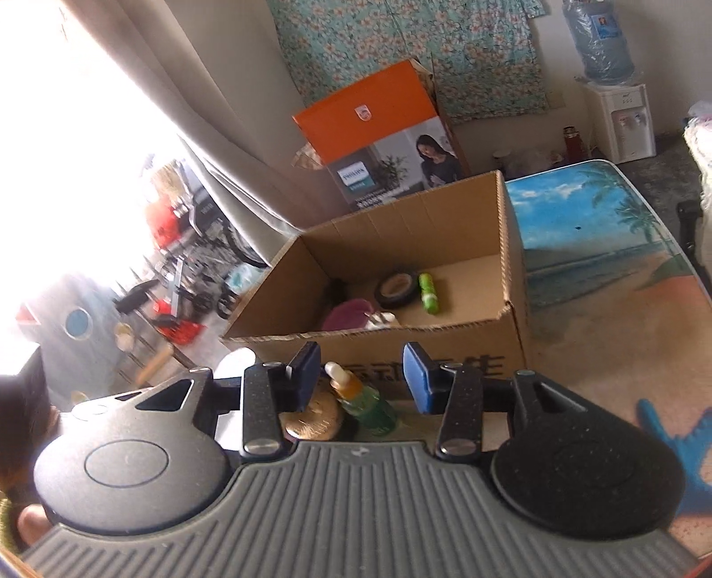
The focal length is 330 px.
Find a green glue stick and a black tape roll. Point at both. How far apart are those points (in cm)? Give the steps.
Green glue stick: pixel (428, 295), depth ~ 41.1 cm
Black tape roll: pixel (399, 287), depth ~ 47.6 cm
Difference across the image ~ 3.0 cm
Depth difference = 47.6 - 41.1 = 6.5 cm
Straight-line distance = sqrt(difference across the image**2 + depth difference**2) = sqrt(3.0**2 + 6.5**2) = 7.2 cm
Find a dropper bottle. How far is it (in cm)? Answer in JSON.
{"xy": [359, 400], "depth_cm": 27.4}
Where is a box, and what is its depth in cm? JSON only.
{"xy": [458, 231], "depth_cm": 43.6}
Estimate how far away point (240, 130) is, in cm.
134.3
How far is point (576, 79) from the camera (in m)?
1.206
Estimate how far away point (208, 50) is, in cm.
117.1
